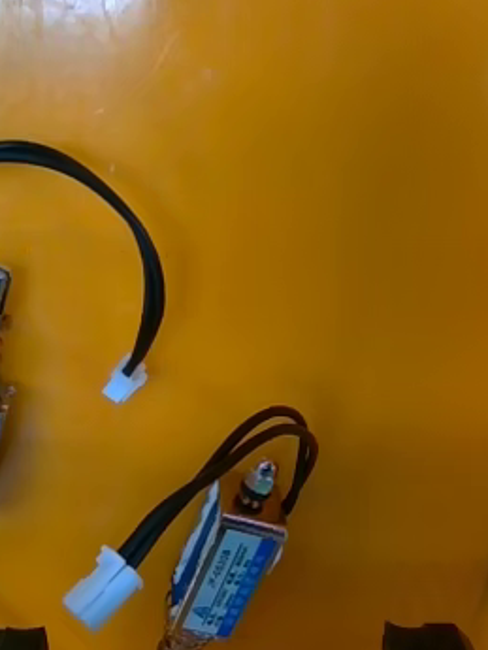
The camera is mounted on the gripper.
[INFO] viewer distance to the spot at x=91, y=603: 8.8 cm
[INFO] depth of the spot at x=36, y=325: 13.4 cm
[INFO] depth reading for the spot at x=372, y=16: 12.0 cm
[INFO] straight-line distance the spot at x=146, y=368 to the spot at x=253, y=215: 3.5 cm
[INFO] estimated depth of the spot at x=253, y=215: 13.1 cm
